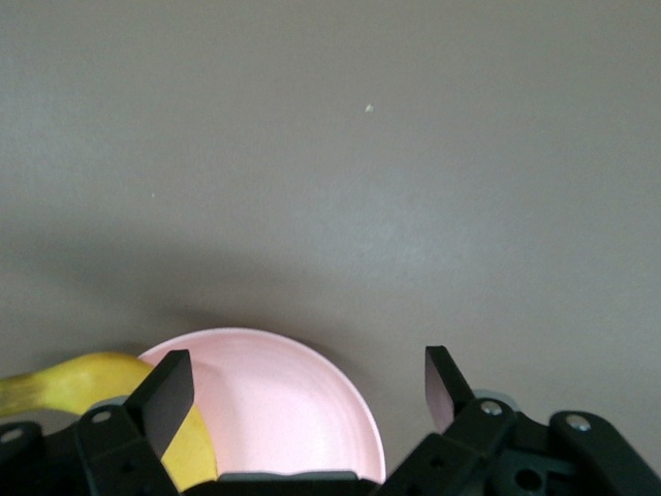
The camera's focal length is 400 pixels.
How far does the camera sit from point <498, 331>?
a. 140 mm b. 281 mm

b.

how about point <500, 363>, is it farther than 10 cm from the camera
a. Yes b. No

a.

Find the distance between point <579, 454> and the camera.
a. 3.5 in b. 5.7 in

a.

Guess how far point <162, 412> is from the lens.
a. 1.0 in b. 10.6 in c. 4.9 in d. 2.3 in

c.

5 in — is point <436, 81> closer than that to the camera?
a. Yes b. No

b.

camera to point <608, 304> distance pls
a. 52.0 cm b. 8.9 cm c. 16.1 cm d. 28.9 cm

d.

